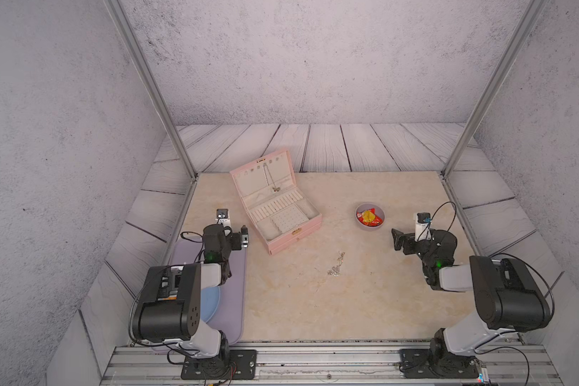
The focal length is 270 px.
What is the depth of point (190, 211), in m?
1.107
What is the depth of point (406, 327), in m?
0.815
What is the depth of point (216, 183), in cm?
122.7
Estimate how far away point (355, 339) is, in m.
0.807
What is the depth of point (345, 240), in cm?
100.8
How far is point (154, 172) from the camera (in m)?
0.970
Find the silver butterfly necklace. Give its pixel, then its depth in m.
(265, 166), 0.978 m
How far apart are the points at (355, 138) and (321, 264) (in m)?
0.536
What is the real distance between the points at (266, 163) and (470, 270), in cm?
69.1
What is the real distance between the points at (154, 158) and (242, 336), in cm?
68.6
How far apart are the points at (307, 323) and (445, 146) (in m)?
0.914
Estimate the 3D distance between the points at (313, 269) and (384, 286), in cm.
24.2
